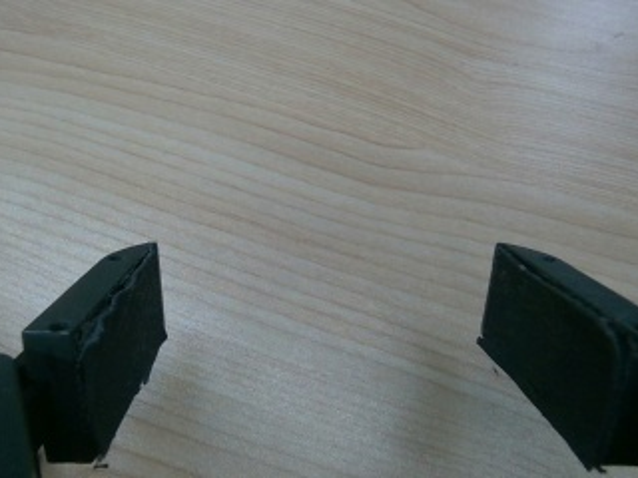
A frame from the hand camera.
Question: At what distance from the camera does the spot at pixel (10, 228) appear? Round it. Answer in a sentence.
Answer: The depth is 12 cm.

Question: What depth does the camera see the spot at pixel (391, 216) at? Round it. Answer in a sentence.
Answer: The camera is 14 cm from the spot at pixel (391, 216).

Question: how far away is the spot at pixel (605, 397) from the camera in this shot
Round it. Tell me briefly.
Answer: Roughly 7 cm.

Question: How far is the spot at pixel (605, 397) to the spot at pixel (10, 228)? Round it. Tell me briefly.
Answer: Estimated: 15 cm.

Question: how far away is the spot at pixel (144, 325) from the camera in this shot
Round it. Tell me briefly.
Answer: Around 8 cm.

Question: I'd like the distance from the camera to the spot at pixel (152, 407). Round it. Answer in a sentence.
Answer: I'd estimate 10 cm.

